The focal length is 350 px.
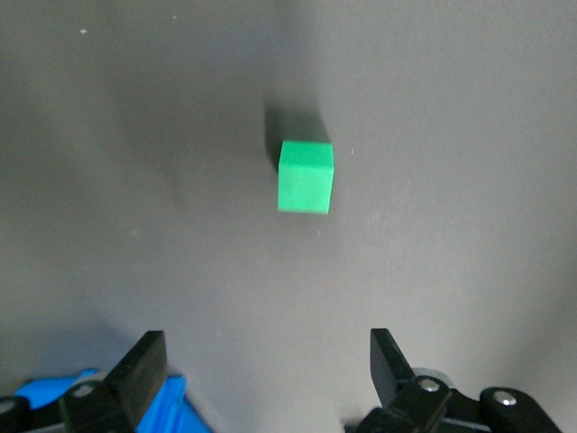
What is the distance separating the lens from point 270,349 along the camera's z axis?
410mm

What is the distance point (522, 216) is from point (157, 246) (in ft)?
1.019

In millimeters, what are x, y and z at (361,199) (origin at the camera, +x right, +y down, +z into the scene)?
(56, -16, 276)

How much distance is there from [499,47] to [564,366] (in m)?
0.392

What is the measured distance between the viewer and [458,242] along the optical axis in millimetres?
298

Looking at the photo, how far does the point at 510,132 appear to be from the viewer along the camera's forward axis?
0.236m

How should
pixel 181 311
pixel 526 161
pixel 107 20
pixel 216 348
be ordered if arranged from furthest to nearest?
pixel 216 348
pixel 181 311
pixel 526 161
pixel 107 20

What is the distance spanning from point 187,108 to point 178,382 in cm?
36.4

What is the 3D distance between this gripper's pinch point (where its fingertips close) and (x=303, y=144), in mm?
144

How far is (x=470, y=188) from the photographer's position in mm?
265

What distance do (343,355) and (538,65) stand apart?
336 mm

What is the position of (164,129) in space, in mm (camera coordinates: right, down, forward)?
(-90, -65, 248)

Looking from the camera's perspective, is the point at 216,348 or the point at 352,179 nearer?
the point at 352,179

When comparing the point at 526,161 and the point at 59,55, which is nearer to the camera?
the point at 59,55

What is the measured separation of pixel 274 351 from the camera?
1.353 feet

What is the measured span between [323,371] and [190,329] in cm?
17.2

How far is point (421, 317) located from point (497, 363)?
136 mm

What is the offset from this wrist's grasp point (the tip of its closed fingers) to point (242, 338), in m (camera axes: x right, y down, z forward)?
(-0.045, 0.073, 0.235)

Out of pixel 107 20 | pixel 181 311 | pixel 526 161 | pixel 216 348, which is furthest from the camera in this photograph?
pixel 216 348

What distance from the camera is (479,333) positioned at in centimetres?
37.5

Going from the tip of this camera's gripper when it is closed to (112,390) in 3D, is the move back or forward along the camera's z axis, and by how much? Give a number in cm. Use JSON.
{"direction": "back", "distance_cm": 5.3}

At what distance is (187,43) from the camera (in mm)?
212

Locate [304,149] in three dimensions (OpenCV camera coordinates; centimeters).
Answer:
(0.9, -4.9, 24.2)

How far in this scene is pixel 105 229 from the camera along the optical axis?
0.306 meters

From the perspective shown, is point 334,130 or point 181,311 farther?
point 181,311

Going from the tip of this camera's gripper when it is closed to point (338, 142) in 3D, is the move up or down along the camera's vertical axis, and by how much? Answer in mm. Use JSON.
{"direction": "up", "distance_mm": 118}

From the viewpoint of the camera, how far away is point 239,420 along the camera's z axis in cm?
53.2
